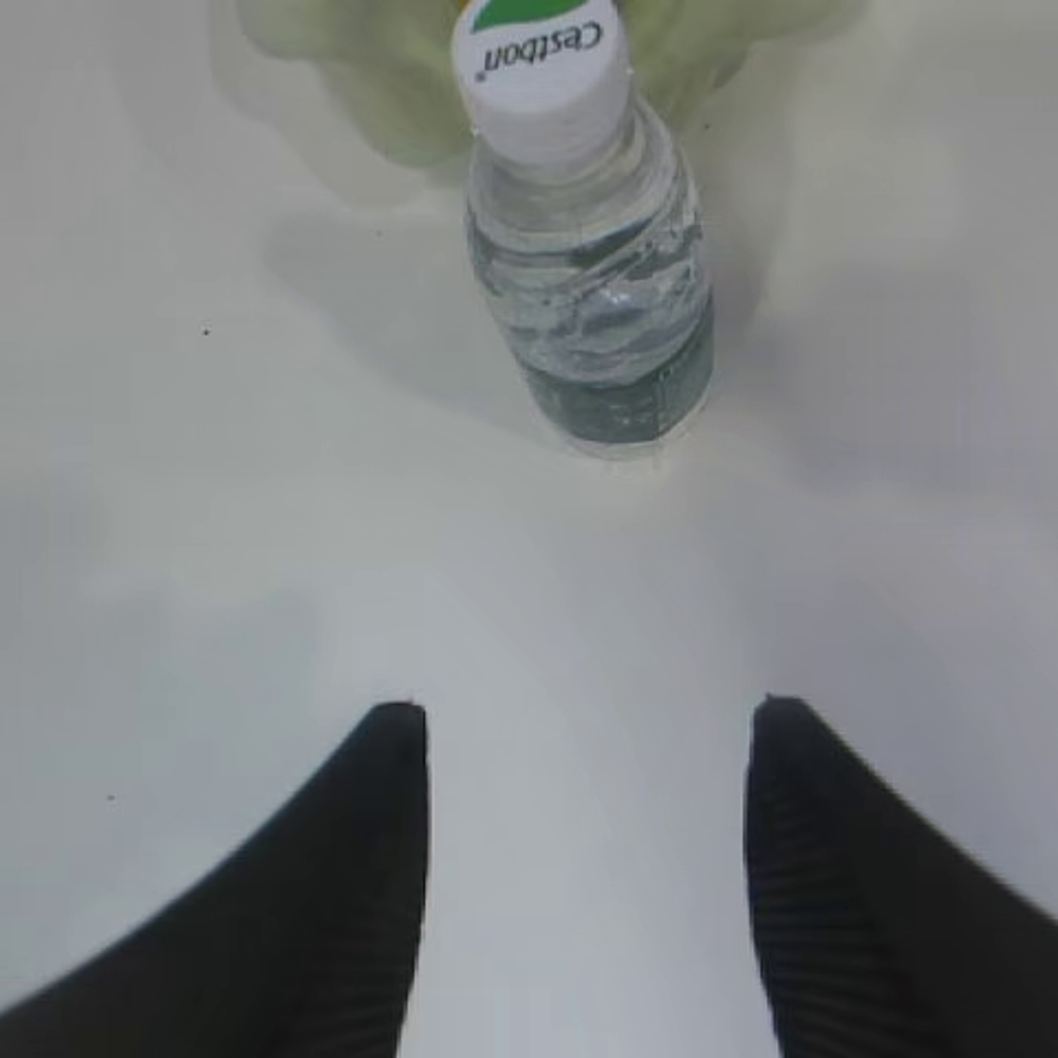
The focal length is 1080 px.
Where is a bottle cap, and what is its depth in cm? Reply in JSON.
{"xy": [543, 65], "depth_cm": 19.2}
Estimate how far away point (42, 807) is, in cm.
35.7
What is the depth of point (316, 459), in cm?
37.4
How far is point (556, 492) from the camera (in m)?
0.358
